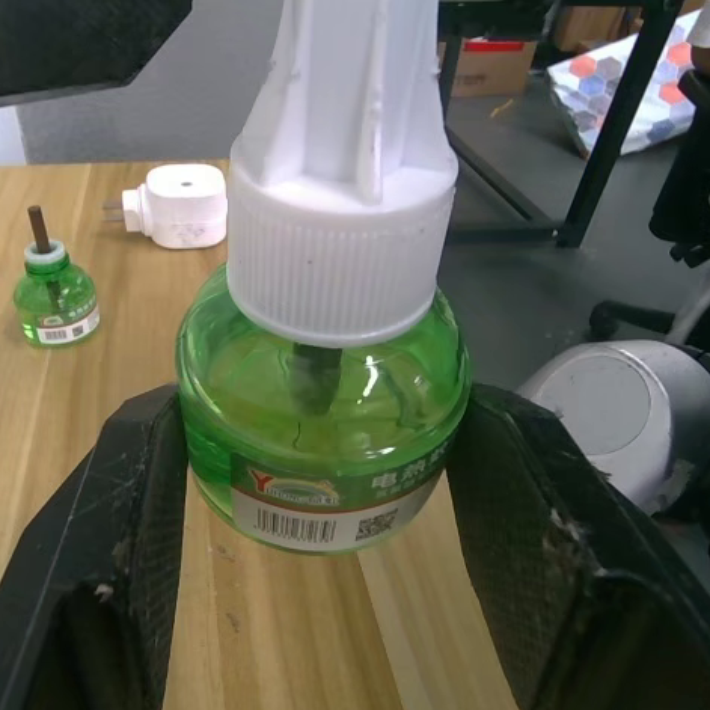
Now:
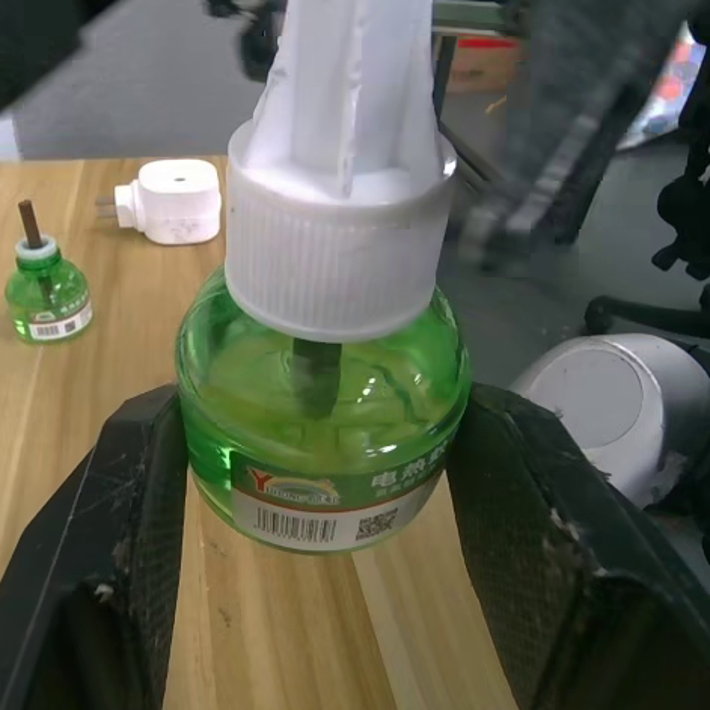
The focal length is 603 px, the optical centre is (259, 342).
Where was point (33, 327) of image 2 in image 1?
[41, 331]
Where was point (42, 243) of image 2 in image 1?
[51, 248]
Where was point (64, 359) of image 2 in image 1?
[72, 363]
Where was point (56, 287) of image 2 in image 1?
[64, 291]
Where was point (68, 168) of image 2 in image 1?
[76, 172]
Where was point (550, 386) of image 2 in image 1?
[557, 393]
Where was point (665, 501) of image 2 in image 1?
[672, 508]
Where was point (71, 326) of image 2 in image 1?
[79, 330]
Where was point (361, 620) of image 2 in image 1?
[368, 625]
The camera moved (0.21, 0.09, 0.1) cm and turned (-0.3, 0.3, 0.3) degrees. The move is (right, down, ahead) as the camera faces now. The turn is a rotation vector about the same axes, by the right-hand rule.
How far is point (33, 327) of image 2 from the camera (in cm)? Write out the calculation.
Same point in image 1: (41, 331)
Lens distortion: small
With the camera's turn undone = (41, 331) rotated by (0.3, -0.3, -0.3) degrees = (37, 329)
Disparity in x = 37 - 33 = 4 px, too small to triangulate
Estimated depth: about 31.4 cm
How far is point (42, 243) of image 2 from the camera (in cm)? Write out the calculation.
Same point in image 1: (51, 248)
Lens distortion: small
With the camera's turn undone = (51, 248) rotated by (0.3, -0.3, -0.3) degrees = (47, 246)
Disparity in x = 47 - 42 = 5 px, too small to triangulate
Estimated depth: about 31.0 cm
